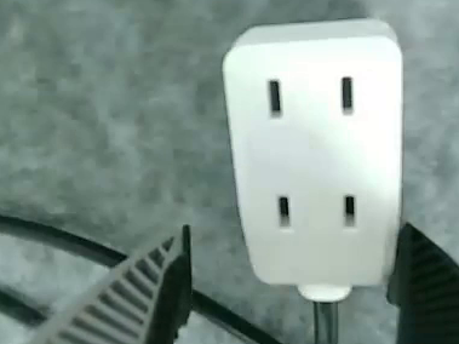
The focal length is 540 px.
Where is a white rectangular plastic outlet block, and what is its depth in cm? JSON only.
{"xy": [314, 89], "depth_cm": 9.3}
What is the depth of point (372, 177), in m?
0.099
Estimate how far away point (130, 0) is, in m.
0.107
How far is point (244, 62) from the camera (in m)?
0.093
